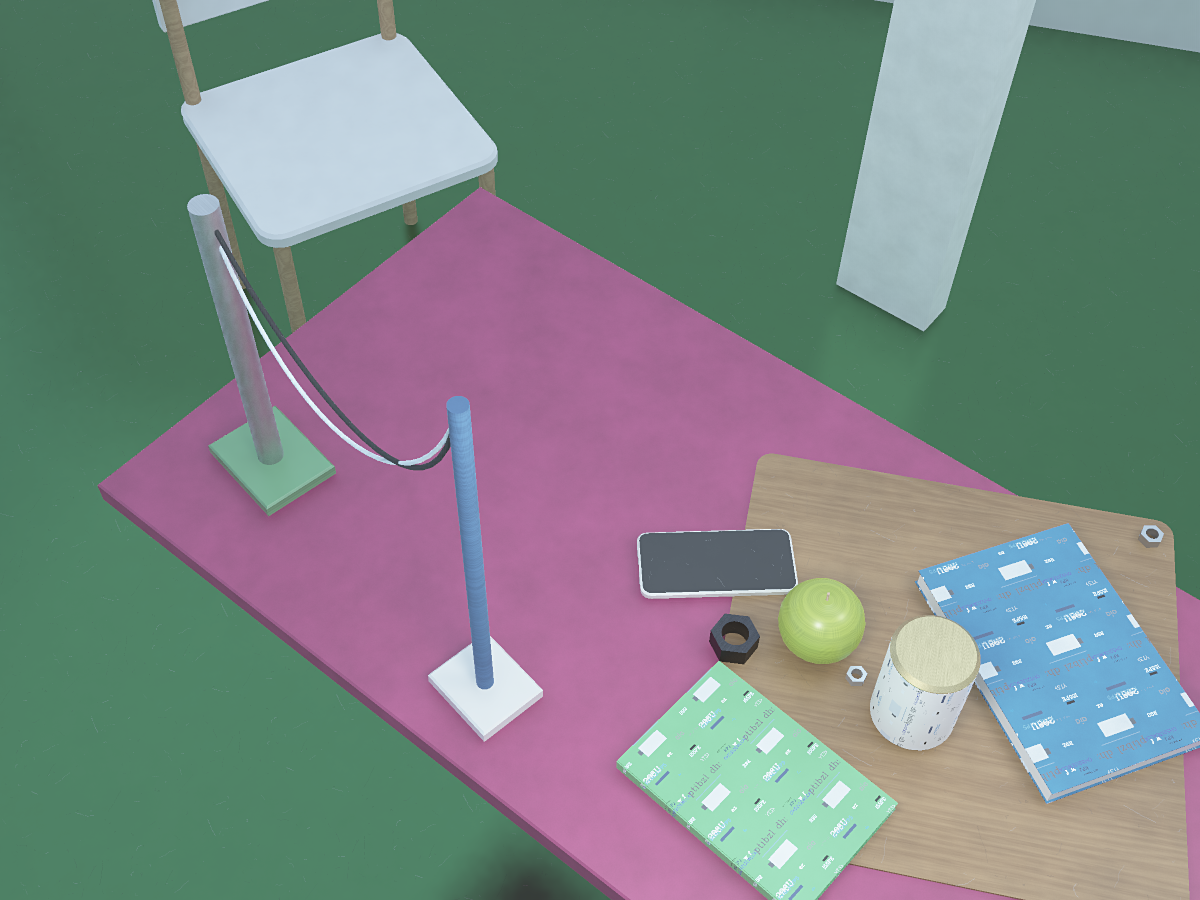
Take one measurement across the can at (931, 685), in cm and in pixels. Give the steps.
True size ≈ 7.1 cm
Endpoints: (881, 668), (966, 697)
Size in the image = √((966 − 881)² + (697 − 668)²) = 90 px
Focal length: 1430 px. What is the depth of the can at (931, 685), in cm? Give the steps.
Distance from the camera = focal length × true size ÷ size in the image = 1430 × 7.1 ÷ 90 = 112.8 cm
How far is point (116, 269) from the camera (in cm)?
290.7
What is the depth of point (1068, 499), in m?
2.585
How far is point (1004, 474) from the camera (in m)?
2.618
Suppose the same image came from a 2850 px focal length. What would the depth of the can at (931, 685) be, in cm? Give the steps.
Distance from the camera = focal length × true size ÷ size in the image = 2850 × 7.1 ÷ 90 = 224.8 cm
